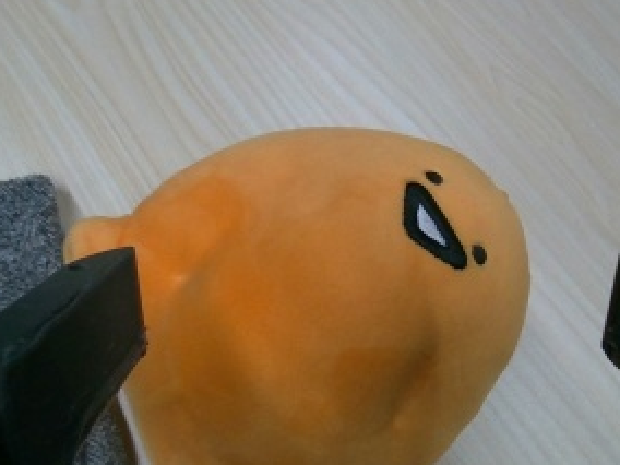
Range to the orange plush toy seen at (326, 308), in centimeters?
11.7 centimeters
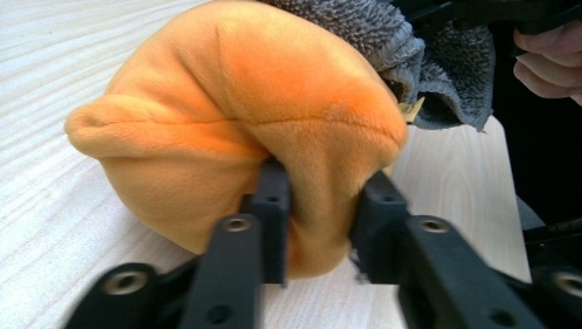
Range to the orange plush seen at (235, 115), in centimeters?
8.9 centimeters
